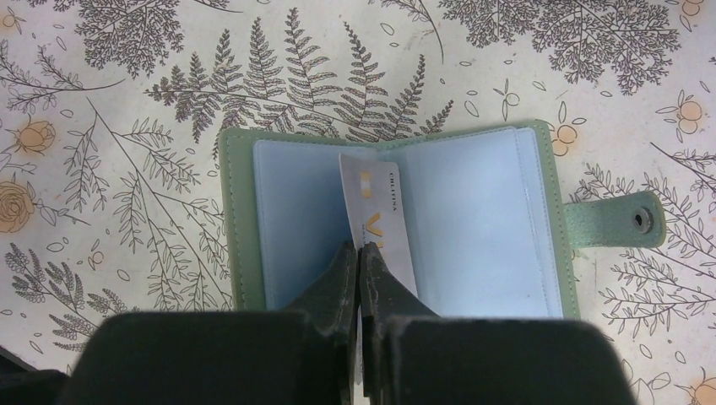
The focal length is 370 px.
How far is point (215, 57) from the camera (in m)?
0.19
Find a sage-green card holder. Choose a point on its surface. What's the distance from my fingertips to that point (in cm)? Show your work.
Where the fingertips would meet: at (359, 251), depth ≈ 14.9 cm
Sage-green card holder: at (496, 234), depth ≈ 16.8 cm
Ahead = object depth − fingertip depth = 16.8 − 14.9 = 1.9 cm
Right of the fingertips ≈ 6.3 cm
Down from the fingertips ≈ -0.6 cm
Total distance = √(ahead² + right² + down²) = √(1.9² + 6.3² + (-0.6)²) = 6.6 cm
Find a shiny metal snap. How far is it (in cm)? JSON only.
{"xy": [642, 221], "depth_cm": 13.7}
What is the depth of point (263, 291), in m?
0.13
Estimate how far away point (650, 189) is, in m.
0.17
